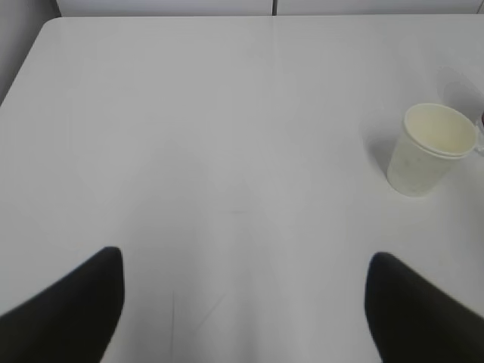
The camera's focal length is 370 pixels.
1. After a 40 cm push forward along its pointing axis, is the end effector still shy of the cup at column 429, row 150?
No.
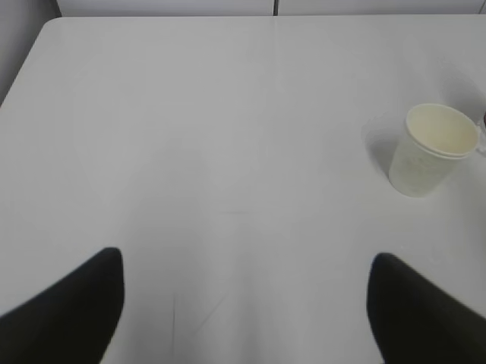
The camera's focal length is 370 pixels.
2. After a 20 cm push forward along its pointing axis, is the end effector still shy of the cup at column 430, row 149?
Yes.
